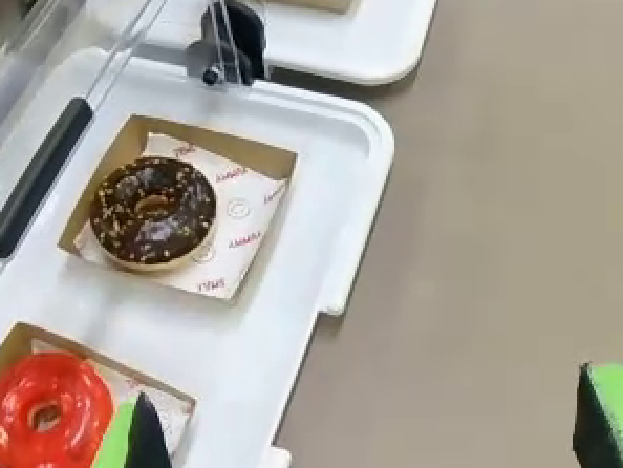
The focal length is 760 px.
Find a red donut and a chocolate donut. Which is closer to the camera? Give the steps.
Red donut: pixel (45, 416), depth ~ 45.2 cm
Chocolate donut: pixel (152, 208), depth ~ 54.1 cm
Compare the depths: 45.2 < 54.1
Answer: red donut
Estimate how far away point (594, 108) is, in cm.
62.4
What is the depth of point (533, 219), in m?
0.564
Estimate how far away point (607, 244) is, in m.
0.547
